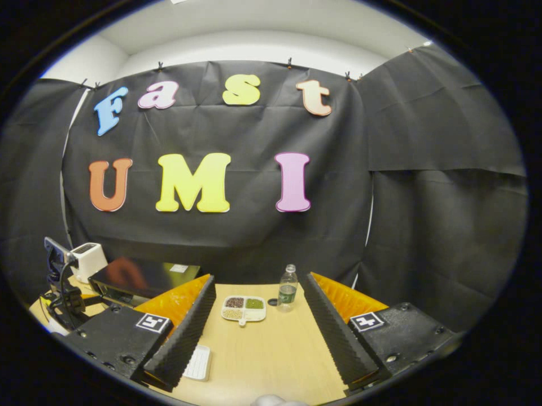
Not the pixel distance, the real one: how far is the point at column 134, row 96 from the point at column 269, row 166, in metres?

0.907m

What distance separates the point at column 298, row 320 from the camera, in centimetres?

50.9cm

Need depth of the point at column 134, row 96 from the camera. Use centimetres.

61.1cm

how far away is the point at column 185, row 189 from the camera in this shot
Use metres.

0.738m

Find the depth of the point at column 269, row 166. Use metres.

0.792m

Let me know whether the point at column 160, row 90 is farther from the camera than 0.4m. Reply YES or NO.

YES

